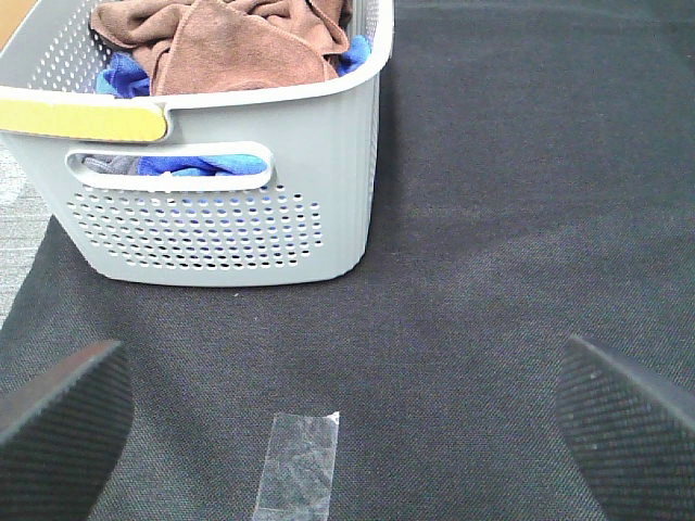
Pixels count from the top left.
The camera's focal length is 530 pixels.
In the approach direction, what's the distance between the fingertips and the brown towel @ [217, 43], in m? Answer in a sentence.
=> The remaining forward travel before the fingers are even with the brown towel @ [217, 43] is 0.380 meters.
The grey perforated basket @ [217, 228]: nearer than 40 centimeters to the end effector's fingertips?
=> yes
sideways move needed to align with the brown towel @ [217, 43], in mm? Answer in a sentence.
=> Laterally, the brown towel @ [217, 43] lies away from the gripper tips by 102 millimeters to the left.
